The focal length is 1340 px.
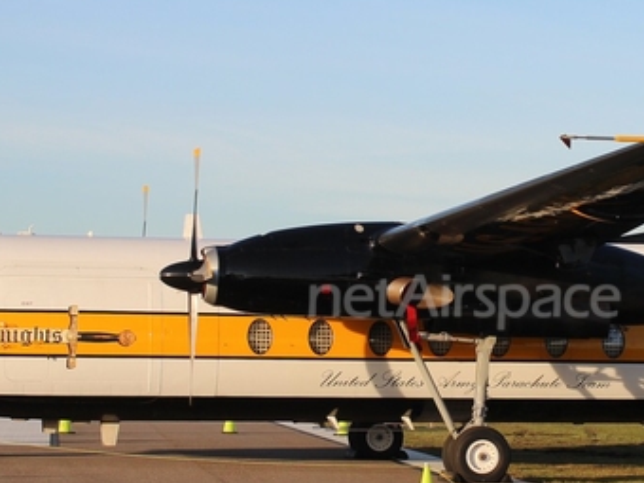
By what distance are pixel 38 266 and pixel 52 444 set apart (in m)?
5.87

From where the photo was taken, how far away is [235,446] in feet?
81.8

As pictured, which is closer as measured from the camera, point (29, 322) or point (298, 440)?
point (29, 322)

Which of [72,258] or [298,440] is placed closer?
[72,258]

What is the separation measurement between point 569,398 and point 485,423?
146 cm

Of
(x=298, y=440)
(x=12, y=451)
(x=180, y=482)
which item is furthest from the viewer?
(x=298, y=440)

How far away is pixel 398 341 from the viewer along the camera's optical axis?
1960cm

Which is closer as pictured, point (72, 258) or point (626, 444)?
point (72, 258)

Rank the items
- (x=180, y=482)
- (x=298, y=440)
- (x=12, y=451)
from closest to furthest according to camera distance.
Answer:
(x=180, y=482), (x=12, y=451), (x=298, y=440)

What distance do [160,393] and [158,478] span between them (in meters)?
1.53

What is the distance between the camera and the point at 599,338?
19.4m

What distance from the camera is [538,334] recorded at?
1868 centimetres

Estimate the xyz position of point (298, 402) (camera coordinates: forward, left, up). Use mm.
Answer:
(19608, 338, -2353)

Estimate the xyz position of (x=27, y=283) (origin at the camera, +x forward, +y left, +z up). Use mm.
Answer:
(19718, 4183, -610)

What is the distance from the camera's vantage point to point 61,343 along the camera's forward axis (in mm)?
19372

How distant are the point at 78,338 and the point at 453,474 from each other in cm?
565

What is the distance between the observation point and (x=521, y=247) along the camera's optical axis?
1782cm

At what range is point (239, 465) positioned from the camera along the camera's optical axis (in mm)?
20569

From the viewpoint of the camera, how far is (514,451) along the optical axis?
79.7 ft

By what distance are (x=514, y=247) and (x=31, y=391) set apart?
713 cm

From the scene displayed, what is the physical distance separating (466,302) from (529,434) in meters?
11.7

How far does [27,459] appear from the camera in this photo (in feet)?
69.9

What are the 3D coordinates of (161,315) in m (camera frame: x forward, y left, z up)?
(19.51, 2.27, -1.07)
